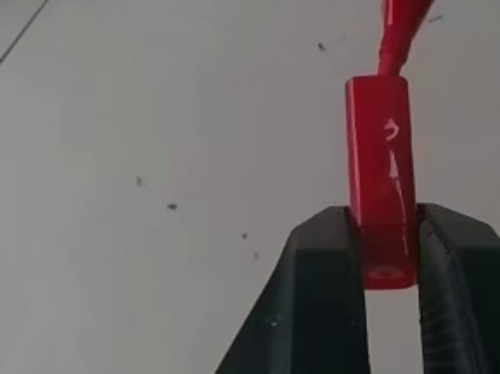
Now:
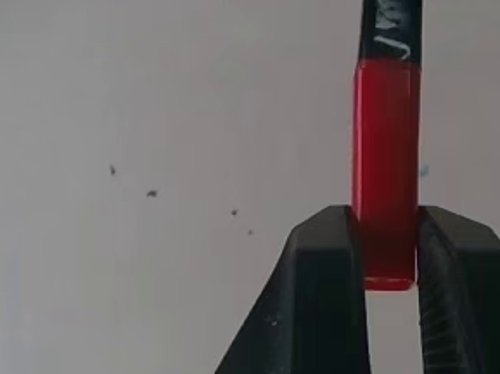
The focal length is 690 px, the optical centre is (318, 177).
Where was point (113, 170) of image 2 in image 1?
[138, 181]
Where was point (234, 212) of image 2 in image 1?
[244, 235]
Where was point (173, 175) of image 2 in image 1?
[192, 193]
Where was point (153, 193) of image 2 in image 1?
[172, 206]
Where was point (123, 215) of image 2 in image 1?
[139, 221]
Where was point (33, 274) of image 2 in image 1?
[43, 261]
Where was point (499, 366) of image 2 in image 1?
on the gripper
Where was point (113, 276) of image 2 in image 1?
[119, 274]
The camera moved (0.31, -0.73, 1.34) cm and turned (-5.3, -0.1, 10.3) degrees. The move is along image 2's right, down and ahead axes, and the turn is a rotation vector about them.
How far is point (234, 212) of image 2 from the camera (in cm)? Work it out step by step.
In image 1: (244, 235)
Lens distortion: small
With the camera's turn undone = (244, 235) rotated by (5.3, 0.1, -10.3) degrees = (251, 183)
Shift in y = 183 - 212 = -29 px
Pixels from centre = 183 - 177 = 6 px
Depth = (focal length · move down - pixels from centre · move ahead) / shift = (690 · (-0.73) - 6 · 1.34) / (-29) = (-503.7 - 8.04) / (-29) = -511.74 / (-29) = 17.6 cm
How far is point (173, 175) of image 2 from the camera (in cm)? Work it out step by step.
In image 1: (192, 193)
Lens distortion: small
With the camera's turn undone = (192, 193) rotated by (5.3, 0.1, -10.3) degrees = (192, 152)
Shift in y = 152 - 175 = -23 px
Pixels from centre = 152 - 177 = -25 px
Depth = (focal length · move down - pixels from centre · move ahead) / shift = (690 · (-0.73) - (-25) · 1.34) / (-23) = (-503.7 - (-33.5)) / (-23) = -470.2 / (-23) = 20.4 cm
